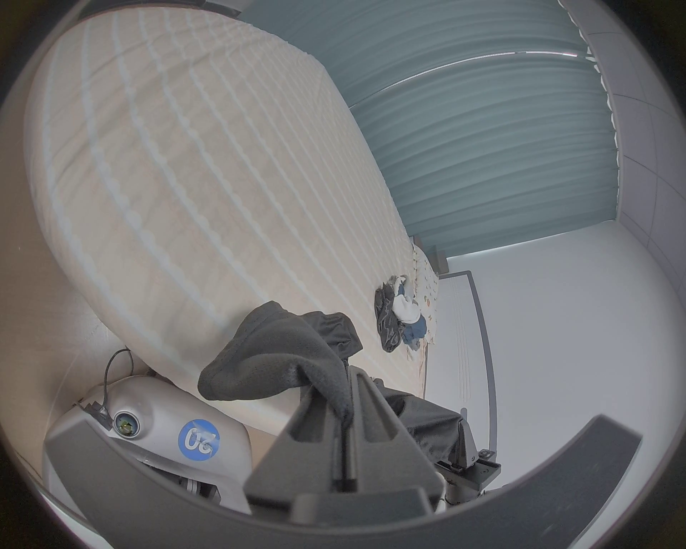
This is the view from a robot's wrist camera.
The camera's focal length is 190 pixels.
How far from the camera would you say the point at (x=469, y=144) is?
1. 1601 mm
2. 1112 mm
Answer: 2
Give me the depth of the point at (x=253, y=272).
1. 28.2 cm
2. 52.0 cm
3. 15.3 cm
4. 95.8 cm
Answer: 1
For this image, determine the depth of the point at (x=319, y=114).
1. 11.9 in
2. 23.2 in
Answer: 2
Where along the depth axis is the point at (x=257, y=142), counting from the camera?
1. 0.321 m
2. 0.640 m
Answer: 1
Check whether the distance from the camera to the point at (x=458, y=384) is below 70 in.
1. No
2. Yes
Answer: 2
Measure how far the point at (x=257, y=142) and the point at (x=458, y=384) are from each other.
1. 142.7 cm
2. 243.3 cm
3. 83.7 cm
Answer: 1
